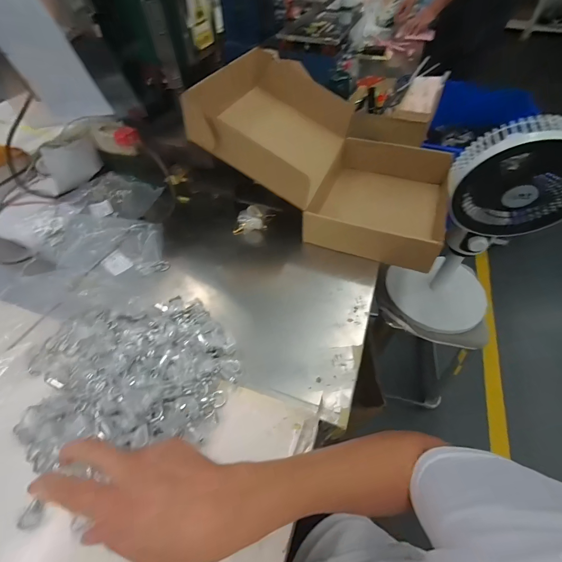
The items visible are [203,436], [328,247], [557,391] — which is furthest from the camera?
[557,391]

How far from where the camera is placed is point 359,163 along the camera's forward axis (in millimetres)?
777

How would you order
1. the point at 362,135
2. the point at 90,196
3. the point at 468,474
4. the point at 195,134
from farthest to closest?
the point at 362,135, the point at 90,196, the point at 195,134, the point at 468,474

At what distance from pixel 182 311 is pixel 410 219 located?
481mm

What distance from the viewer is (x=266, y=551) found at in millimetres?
354

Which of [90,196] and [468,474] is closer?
[468,474]

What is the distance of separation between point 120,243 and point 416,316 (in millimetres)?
793

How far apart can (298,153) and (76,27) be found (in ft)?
1.70

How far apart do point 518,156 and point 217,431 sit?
0.63 meters

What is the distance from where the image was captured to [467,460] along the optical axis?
11.65 inches

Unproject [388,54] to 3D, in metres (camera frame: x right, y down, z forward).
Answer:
(0.486, -1.021, 1.373)

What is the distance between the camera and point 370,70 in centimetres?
140.0

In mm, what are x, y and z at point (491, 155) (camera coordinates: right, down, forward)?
(352, -209, 508)

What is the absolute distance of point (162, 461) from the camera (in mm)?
253

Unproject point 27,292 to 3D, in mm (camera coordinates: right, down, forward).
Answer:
(-460, 22, 552)

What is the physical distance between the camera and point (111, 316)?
521mm

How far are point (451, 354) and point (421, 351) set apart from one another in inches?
4.10

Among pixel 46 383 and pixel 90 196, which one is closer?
pixel 46 383

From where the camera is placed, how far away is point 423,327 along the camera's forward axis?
2.776 feet

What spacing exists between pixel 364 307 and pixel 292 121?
547 millimetres

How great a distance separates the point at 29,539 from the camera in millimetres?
359

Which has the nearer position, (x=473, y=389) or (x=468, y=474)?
(x=468, y=474)

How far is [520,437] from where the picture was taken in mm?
1994
